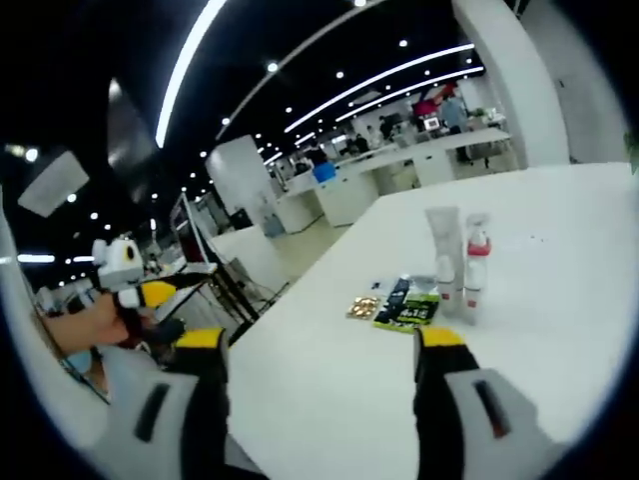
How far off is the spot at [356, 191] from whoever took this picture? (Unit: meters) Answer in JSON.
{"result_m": 2.711}

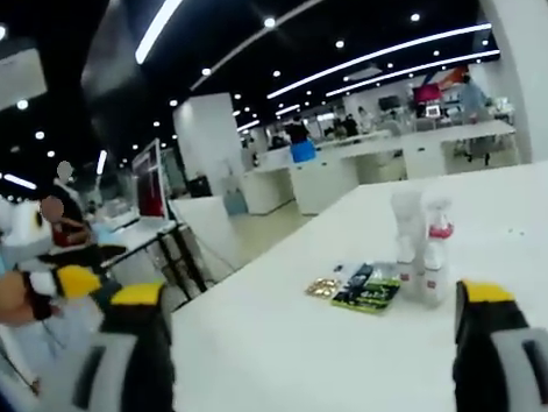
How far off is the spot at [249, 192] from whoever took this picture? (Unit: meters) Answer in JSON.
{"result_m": 4.043}

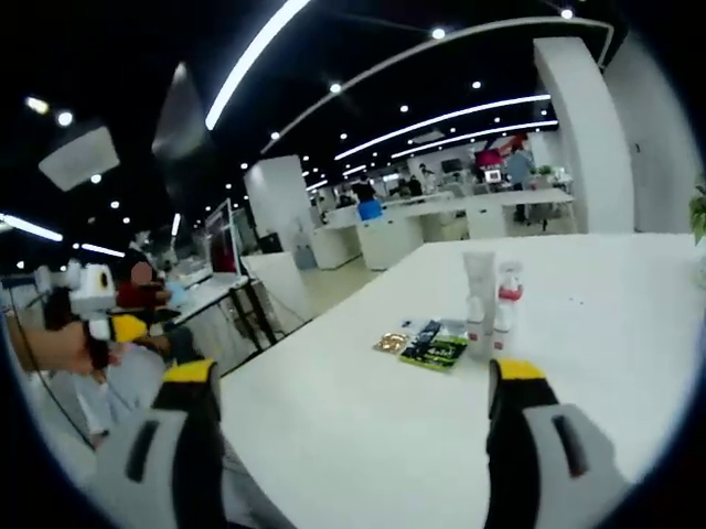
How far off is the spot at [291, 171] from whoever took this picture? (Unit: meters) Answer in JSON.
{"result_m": 4.592}

